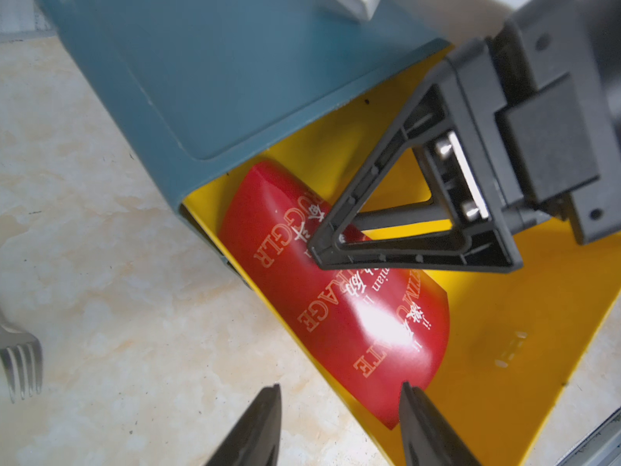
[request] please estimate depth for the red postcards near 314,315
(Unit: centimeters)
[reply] Maybe 13.3 cm.
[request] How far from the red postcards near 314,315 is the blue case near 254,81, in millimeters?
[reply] approx 103 mm
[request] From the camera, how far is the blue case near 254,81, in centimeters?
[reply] 11.1 cm from the camera.
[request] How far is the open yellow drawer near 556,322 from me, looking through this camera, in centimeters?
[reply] Depth: 13.2 cm.
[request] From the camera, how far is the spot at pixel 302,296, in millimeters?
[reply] It's roughly 134 mm from the lens.
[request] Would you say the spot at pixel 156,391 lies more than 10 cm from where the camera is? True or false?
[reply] true
